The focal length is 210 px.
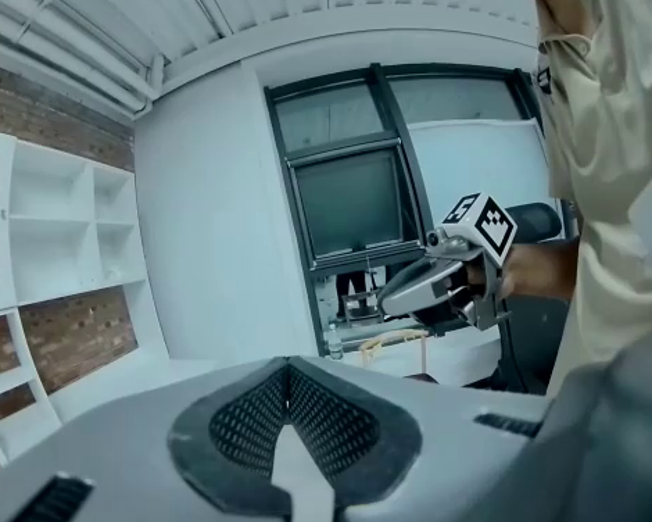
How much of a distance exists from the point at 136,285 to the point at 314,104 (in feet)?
6.308

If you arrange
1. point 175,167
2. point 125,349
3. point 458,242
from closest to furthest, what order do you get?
1. point 458,242
2. point 125,349
3. point 175,167

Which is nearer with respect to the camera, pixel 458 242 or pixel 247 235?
pixel 458 242

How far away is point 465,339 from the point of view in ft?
4.731

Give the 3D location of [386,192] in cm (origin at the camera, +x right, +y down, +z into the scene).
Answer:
(48.8, -53.8, 163.1)

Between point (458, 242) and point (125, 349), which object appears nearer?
point (458, 242)

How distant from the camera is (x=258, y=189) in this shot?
1.214m

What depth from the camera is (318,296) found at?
1636 mm

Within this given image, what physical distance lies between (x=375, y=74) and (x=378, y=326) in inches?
82.37

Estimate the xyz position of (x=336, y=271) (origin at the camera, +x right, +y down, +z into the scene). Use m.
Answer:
(0.079, 0.077, 1.571)

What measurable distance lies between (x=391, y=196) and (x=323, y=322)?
113.7 centimetres

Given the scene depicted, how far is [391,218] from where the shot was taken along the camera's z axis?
1.663m

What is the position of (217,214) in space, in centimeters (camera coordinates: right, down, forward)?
(-69.6, -30.5, 121.3)

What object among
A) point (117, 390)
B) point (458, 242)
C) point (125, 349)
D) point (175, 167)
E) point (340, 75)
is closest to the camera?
point (458, 242)

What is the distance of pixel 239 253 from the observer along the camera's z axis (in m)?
1.236

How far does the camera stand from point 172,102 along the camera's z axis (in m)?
1.130

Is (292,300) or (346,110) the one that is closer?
(292,300)

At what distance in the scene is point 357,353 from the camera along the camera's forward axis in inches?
58.26

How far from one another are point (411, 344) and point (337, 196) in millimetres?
1271

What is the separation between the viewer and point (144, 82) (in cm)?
76.9

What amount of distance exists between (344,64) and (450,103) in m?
0.978

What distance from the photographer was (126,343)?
36.82 inches

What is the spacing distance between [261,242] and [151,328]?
874 mm
